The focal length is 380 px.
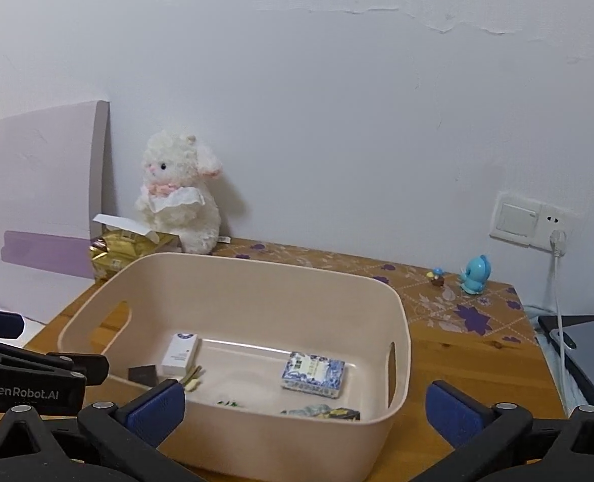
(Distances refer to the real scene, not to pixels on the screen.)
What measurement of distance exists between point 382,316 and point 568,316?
504 mm

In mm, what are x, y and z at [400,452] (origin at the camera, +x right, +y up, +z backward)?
(100, -202, -312)

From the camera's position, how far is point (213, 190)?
0.72 m

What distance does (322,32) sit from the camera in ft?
1.85

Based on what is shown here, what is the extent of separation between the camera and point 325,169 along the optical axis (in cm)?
65.7

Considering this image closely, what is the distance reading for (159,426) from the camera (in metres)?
0.10

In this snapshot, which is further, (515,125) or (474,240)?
(474,240)

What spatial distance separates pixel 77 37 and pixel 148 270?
62.9 centimetres

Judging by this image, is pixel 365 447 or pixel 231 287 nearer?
pixel 365 447

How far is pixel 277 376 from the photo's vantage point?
0.40m

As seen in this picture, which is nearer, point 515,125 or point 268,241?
point 515,125

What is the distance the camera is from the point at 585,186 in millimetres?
543

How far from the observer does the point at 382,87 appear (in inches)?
22.82

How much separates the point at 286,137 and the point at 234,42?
0.663 ft

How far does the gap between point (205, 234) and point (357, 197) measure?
276 mm

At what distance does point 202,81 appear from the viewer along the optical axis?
639 millimetres

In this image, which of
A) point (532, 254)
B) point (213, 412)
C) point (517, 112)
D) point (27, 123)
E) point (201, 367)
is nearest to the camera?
point (213, 412)

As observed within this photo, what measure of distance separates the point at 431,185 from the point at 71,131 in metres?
0.72

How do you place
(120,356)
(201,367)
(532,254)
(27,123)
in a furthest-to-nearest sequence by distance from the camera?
(27,123), (532,254), (201,367), (120,356)

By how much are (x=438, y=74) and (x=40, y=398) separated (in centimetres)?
64.3

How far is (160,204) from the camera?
1.981 ft

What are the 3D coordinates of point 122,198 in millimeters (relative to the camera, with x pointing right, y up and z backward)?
(-384, 104, -771)

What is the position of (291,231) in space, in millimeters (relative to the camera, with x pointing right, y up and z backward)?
(-10, 18, -717)
